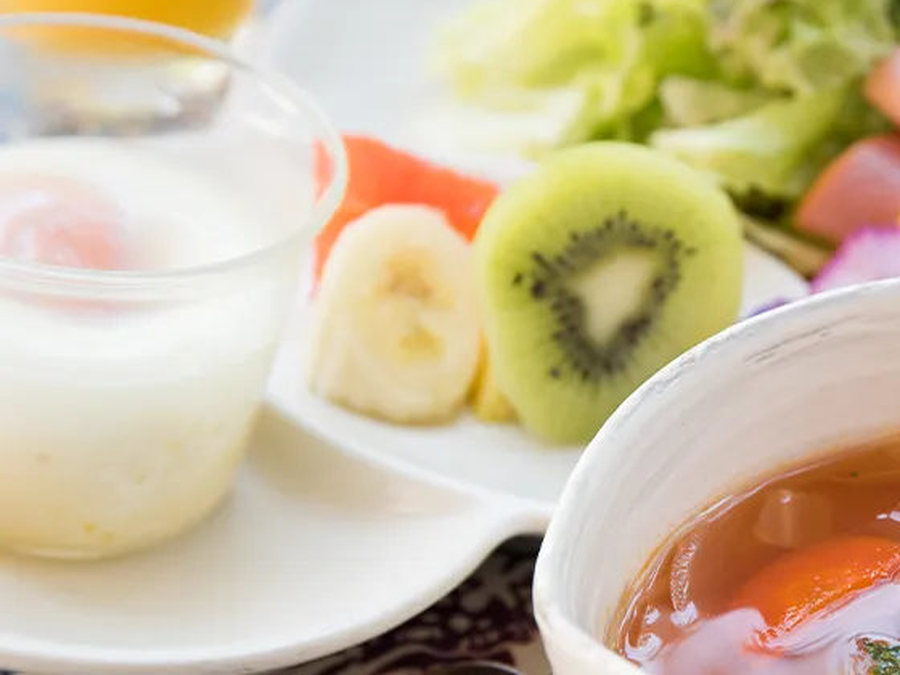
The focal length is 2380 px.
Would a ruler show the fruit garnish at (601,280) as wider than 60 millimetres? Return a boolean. false
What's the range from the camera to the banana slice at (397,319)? 42.0 centimetres
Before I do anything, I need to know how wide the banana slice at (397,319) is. 3.0 centimetres
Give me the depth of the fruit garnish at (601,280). 42.3 centimetres
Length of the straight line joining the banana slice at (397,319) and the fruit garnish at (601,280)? 3.7 centimetres
